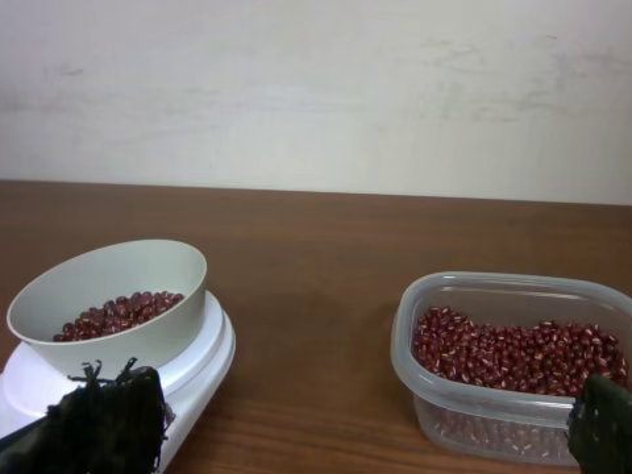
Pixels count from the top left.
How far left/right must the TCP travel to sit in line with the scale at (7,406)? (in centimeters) 24.0 centimeters to the left to line up with the scale at (7,406).
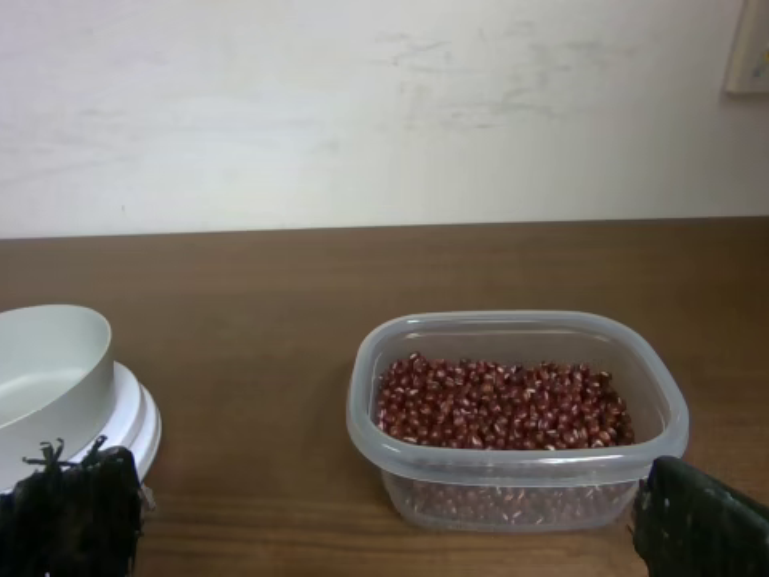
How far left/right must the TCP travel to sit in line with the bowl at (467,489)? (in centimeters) 3.2 centimeters to the right to line up with the bowl at (467,489).
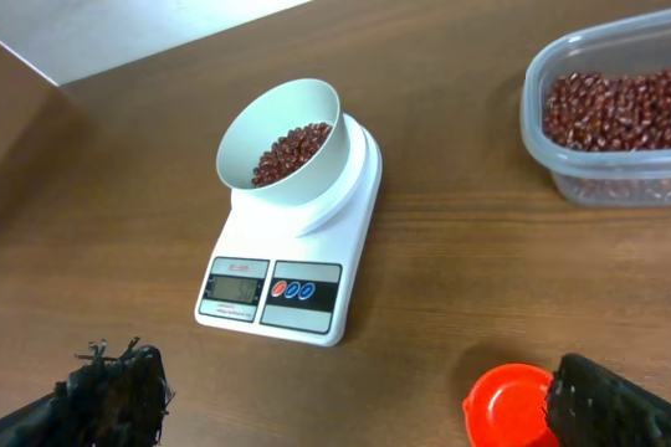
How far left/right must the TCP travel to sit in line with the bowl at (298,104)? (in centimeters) 6.2 centimeters to the left to line up with the bowl at (298,104).
